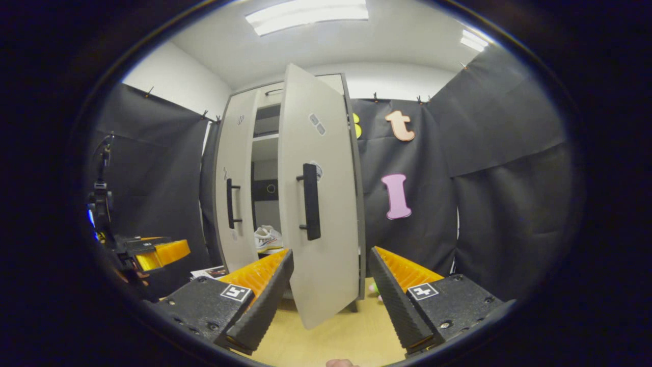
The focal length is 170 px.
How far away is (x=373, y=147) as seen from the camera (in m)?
1.113

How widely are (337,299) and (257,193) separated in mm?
685

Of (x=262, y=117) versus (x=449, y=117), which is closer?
(x=262, y=117)

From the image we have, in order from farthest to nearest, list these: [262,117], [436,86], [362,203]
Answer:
1. [436,86]
2. [262,117]
3. [362,203]

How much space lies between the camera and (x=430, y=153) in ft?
3.298

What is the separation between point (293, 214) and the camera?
287 mm

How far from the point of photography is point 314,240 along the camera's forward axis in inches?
12.78

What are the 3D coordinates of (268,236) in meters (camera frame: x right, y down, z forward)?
(-0.195, 0.186, 0.498)

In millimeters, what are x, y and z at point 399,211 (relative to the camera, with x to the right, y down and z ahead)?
(485, 181, 1009)

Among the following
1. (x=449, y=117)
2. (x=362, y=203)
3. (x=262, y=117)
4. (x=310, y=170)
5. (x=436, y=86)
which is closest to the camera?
(x=310, y=170)

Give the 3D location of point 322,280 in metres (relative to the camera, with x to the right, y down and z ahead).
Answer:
(-0.012, 0.252, 0.332)

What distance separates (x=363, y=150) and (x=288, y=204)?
963 mm

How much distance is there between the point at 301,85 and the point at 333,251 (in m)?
0.484

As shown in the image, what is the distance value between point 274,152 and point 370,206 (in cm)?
71.0

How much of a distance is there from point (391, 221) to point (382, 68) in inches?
69.79

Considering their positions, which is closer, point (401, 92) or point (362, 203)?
point (362, 203)

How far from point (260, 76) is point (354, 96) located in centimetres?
137.1

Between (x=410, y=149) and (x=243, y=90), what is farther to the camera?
(x=410, y=149)

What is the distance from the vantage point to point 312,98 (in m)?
0.372

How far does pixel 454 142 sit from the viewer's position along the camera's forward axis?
2.770ft

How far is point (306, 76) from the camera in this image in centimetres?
36.2

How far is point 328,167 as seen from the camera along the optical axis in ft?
1.295

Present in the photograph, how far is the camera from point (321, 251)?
340 mm
